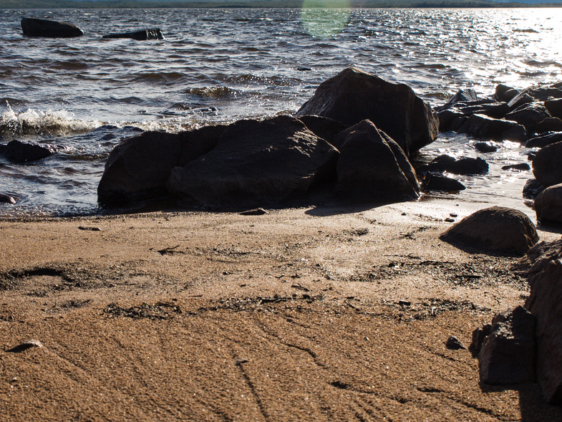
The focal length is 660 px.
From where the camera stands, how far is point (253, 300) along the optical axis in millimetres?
3124

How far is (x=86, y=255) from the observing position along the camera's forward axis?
389 centimetres

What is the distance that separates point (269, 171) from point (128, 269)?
8.35 ft

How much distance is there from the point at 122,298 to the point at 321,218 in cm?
233

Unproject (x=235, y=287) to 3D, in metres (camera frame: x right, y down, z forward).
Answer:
(-0.23, 0.39, 3.35)

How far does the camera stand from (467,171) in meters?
7.94

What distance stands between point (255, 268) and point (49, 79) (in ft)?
40.5

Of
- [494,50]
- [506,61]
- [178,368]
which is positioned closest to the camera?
[178,368]

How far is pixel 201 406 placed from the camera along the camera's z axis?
2.22 metres

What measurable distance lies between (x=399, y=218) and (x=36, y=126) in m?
6.30

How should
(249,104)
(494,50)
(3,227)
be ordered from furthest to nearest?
(494,50) > (249,104) > (3,227)

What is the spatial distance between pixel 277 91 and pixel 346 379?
11.9m

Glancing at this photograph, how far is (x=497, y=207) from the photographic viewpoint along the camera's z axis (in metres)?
4.40

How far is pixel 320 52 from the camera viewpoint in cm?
2311

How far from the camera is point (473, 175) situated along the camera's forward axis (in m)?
7.83

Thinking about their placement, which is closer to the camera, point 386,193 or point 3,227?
point 3,227

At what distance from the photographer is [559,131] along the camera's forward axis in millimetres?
10218

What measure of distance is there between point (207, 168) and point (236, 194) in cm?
41

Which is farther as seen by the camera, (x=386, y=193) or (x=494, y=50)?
(x=494, y=50)

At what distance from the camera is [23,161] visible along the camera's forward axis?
7.61 m

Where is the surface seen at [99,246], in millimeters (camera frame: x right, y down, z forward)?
(-1166, 226, 4161)

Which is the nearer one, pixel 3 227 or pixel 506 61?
pixel 3 227

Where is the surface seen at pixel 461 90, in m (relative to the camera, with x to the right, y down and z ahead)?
(3.43, -2.33, 13.56)
